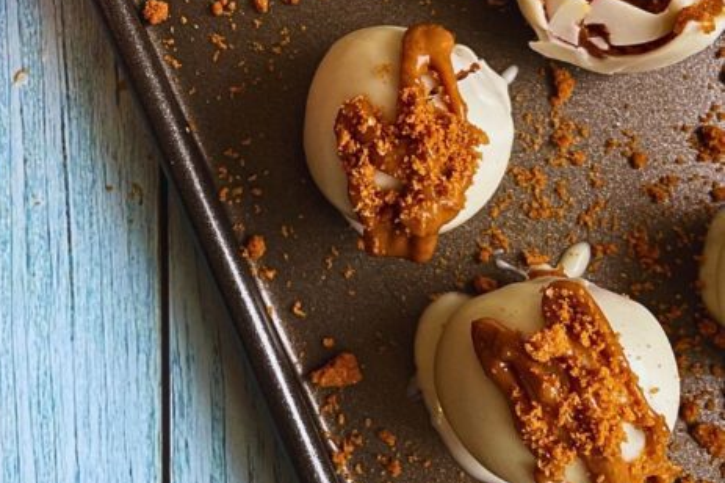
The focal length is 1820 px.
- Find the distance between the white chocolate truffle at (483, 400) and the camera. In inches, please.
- 13.1 inches
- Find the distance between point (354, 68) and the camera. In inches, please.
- 13.6 inches
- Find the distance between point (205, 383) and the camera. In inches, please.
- 14.2 inches
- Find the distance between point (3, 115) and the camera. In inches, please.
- 14.4 inches
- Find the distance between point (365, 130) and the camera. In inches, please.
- 13.2 inches
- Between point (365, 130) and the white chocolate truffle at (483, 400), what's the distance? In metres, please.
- 0.054 metres
